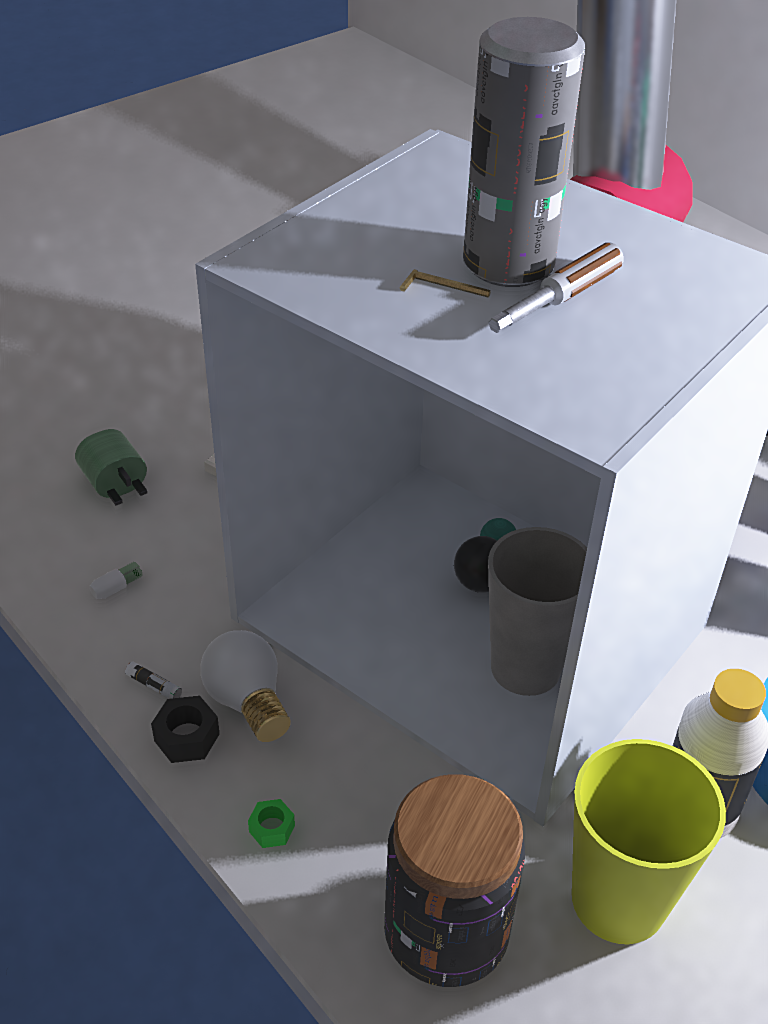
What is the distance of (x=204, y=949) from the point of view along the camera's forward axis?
1426 mm

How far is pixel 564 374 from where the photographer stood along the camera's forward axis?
620 millimetres

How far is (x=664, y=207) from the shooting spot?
3.483 feet

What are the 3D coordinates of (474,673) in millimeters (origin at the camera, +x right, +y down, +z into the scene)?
(65, 115, 857)

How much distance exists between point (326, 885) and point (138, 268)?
0.729 metres

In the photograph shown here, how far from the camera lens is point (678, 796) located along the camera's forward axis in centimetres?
70.3

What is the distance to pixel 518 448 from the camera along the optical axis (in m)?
0.930

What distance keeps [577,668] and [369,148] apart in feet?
3.103

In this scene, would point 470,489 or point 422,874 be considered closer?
point 422,874

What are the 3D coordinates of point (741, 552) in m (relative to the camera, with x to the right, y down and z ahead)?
(0.286, 0.032, 0.961)

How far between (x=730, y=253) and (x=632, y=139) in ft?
1.133

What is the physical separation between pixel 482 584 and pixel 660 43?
46.4 centimetres

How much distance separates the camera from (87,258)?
4.114ft

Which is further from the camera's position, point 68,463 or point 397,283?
point 68,463

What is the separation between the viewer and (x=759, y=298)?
2.213ft

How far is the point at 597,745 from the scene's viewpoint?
795 mm
